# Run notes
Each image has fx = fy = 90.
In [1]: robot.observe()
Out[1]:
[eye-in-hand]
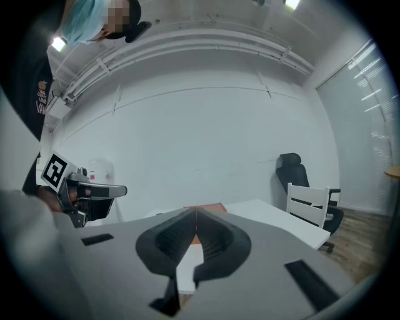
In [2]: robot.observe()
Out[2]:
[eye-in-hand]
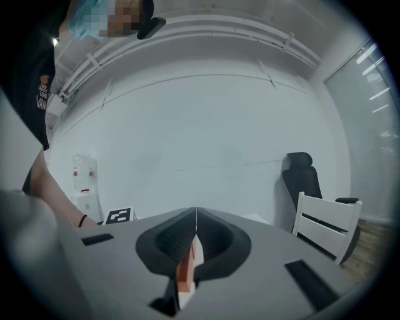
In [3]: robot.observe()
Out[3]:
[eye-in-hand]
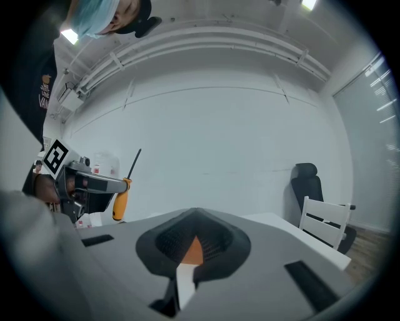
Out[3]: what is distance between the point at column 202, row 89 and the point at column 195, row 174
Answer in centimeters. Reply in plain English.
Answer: That's roughly 108.7 cm.
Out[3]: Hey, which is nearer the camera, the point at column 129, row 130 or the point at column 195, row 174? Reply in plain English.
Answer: The closer one is the point at column 195, row 174.
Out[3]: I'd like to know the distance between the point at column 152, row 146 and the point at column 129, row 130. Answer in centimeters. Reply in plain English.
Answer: approx 50.0 cm
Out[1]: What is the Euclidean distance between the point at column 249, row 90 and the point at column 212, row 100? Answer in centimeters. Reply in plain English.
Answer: 60.3 cm
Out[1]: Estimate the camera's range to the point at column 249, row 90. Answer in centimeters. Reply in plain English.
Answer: 110.9 cm from the camera.
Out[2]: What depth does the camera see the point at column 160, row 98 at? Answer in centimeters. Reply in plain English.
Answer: I'd estimate 89.7 cm.
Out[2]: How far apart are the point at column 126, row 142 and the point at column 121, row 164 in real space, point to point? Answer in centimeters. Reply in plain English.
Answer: About 23.7 cm, straight-line.
